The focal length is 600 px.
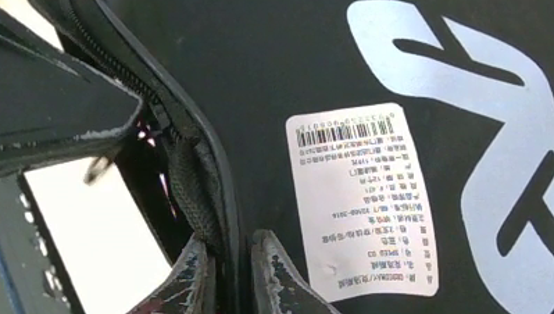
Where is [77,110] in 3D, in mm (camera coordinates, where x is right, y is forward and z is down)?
(-50, 149, -12)

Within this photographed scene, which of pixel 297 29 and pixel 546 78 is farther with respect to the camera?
pixel 546 78

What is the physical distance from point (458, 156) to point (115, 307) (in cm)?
34.2

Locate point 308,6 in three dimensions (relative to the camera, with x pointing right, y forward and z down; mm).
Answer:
(10, 193, -48)

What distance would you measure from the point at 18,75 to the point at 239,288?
79mm

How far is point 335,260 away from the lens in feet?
0.478

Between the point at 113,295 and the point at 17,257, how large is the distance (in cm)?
12.9

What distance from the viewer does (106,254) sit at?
1.483 feet

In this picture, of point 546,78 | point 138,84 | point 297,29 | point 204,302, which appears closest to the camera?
point 204,302

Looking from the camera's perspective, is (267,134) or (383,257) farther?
(267,134)

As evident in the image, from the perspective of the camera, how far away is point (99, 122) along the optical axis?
15.0 centimetres

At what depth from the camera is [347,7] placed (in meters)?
0.195

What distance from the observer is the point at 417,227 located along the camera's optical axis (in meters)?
0.151

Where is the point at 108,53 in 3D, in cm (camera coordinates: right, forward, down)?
(-4.9, 17.5, -3.0)

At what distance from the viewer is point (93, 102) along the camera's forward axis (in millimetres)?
152

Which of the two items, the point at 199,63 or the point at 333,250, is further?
the point at 199,63

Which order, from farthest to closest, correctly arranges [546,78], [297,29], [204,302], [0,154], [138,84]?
[546,78], [297,29], [138,84], [0,154], [204,302]

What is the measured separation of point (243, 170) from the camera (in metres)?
0.160

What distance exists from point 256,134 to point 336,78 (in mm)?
30

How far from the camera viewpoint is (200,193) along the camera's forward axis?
144 millimetres

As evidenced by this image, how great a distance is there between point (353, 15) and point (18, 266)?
431 mm

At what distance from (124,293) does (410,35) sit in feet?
1.058

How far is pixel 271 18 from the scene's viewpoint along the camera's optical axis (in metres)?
0.190
